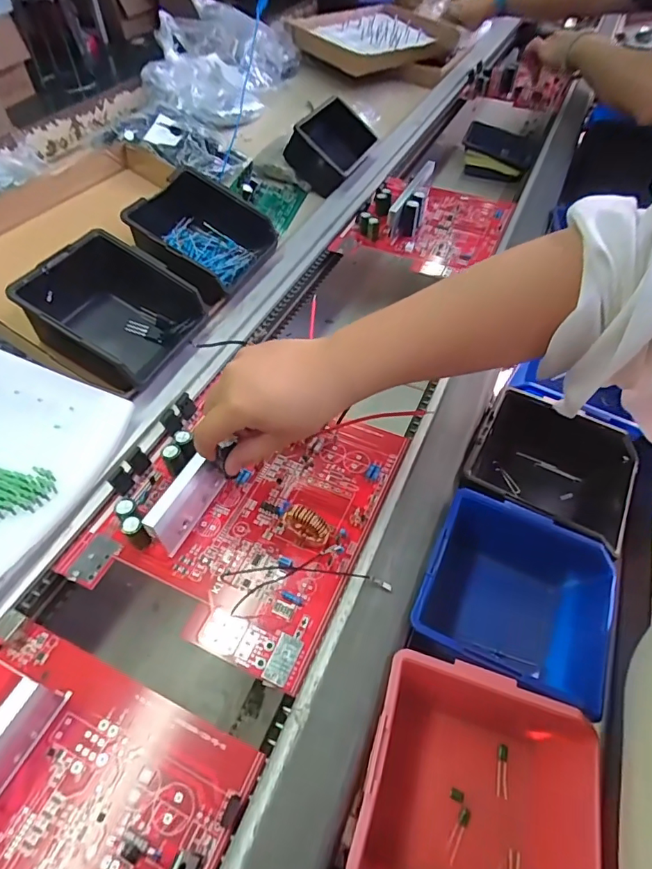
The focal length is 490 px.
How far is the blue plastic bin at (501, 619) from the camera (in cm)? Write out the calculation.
Edges: (429, 559), (611, 639)
Physical span ≈ 14.6 cm
Span in pixels = √((611 - 429)² + (639 - 559)²) = 199 px
Distance = focal length × physical span / span in pixels = 490 × 14.6 / 199 = 35.9 cm
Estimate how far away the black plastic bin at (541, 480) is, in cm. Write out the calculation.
Edges: (479, 429), (629, 505)
Physical span ≈ 14.6 cm
Span in pixels = √((629 - 479)² + (505 - 429)²) = 168 px
Distance = focal length × physical span / span in pixels = 490 × 14.6 / 168 = 42.6 cm
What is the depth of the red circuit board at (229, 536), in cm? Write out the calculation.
Edges: (371, 414), (238, 667)
Physical span ≈ 22.4 cm
Span in pixels = √((371 - 238)² + (667 - 414)²) = 286 px
Distance = focal length × physical span / span in pixels = 490 × 22.4 / 286 = 38.4 cm
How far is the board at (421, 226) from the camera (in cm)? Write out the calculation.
Edges: (373, 193), (491, 255)
Physical span ≈ 17.8 cm
Span in pixels = √((491 - 373)² + (255 - 193)²) = 133 px
Distance = focal length × physical span / span in pixels = 490 × 17.8 / 133 = 65.6 cm
